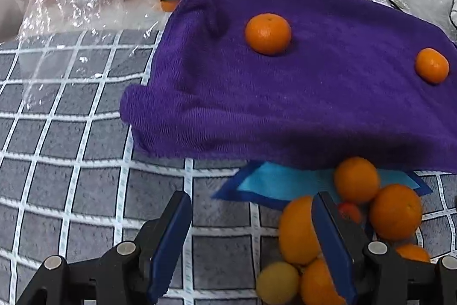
If the small dull-orange fruit at pixel (266, 32) is towed to the left on screen, is it being pulled toward the orange at pixel (394, 214)?
A: yes B: no
B
If this shot were printed on clear film and looked at from the back, would the small dull-orange fruit at pixel (266, 32) appear on the right or left of the orange at pixel (394, 214)?
A: left B: right
B
Dragging the purple towel at pixel (344, 92) to the left in the image: toward the centre or away from the centre?
A: away from the centre B: toward the centre
B
If this image were a map with north pointing down, which of the small dull-orange fruit at pixel (266, 32) or the orange at pixel (394, 214) would lie further north?
A: the small dull-orange fruit B: the orange
B
